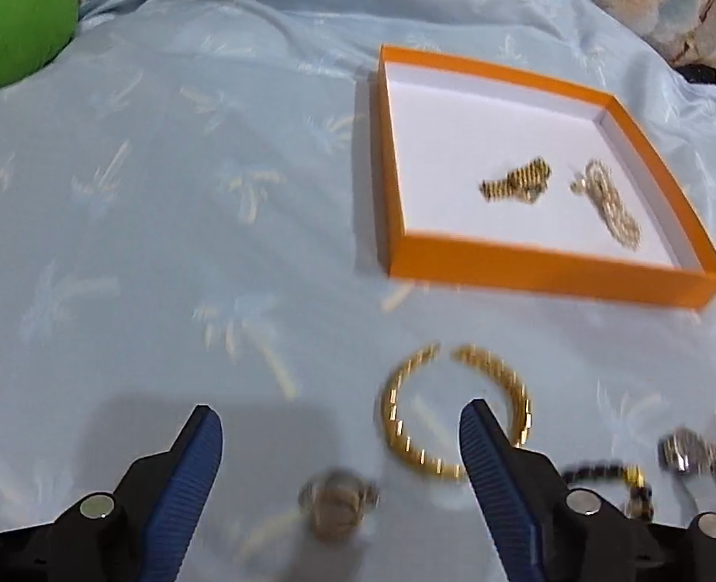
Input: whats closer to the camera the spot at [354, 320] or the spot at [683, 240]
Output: spot at [354, 320]
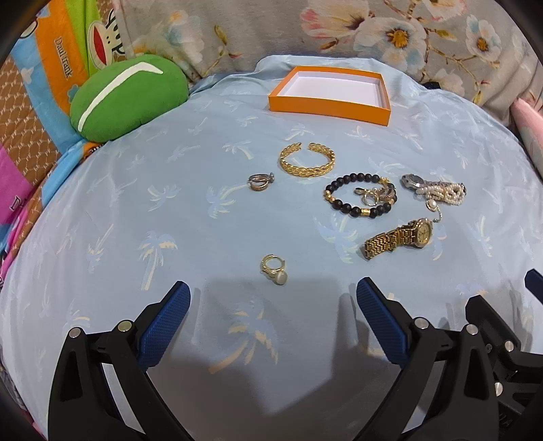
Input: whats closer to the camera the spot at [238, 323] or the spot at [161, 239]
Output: spot at [238, 323]
